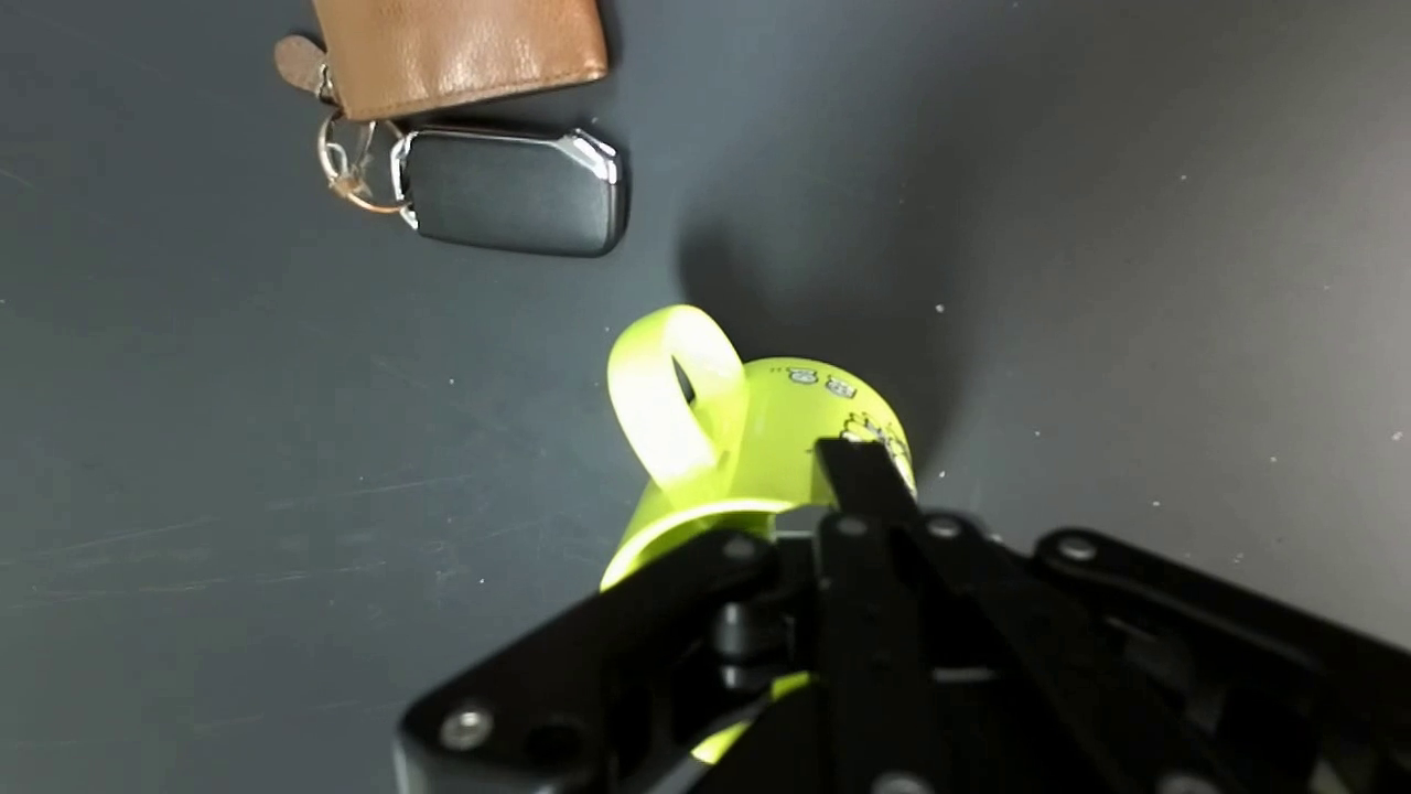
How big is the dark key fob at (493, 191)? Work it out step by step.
Real span ≈ 7.4 cm
Endpoints: (396, 190), (626, 194)
Span in pixels = √((626 - 396)² + (194 - 190)²) = 230 px
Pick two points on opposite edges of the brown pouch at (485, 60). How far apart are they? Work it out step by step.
Real span ≈ 7.8 cm
Endpoints: (327, 60), (606, 60)
Span in pixels = 606 - 327 = 279 px
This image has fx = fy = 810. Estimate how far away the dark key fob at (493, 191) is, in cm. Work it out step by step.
Distance = focal length · real span / span in pixels = 810 · 7.4 / 230 = 26.1 cm
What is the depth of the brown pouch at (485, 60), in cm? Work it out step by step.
Distance = focal length · real span / span in pixels = 810 · 7.8 / 279 = 22.6 cm
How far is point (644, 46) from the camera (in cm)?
23.9
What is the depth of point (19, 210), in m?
0.295
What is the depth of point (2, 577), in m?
0.377
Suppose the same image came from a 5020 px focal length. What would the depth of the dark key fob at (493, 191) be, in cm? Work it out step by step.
Distance = focal length · real span / span in pixels = 5020 · 7.4 / 230 = 161.5 cm
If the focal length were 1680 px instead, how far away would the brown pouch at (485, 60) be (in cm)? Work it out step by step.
Distance = focal length · real span / span in pixels = 1680 · 7.8 / 279 = 47.0 cm
